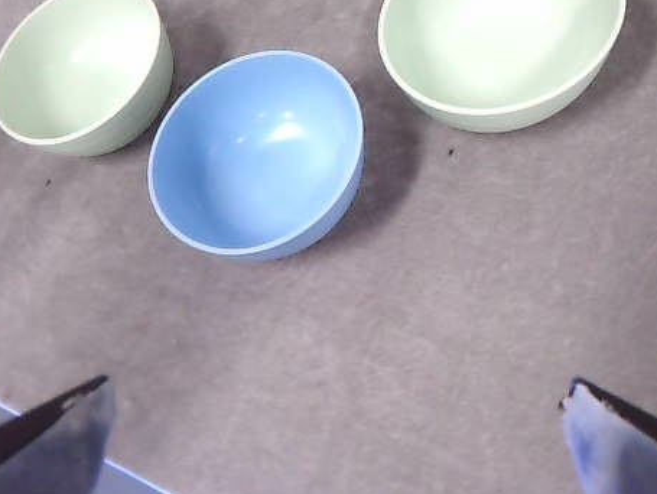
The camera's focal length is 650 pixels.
Along the camera's viewing axis, the point at x=318, y=187 is 42.0 centimeters out.
From where the picture was taken, the point at x=114, y=132 is about 44.6 centimeters away.
A straight line from the point at x=282, y=149 to the blue bowl at x=259, y=153 would be 1.6 centimeters long.
The point at x=114, y=132 lies at a distance from the point at x=402, y=423 of about 27.0 centimeters.
Seen from the camera, the blue bowl at x=259, y=153 lies at a depth of 44.4 centimeters.
From where the picture was taken, the point at x=428, y=208 is about 39.9 centimeters away.
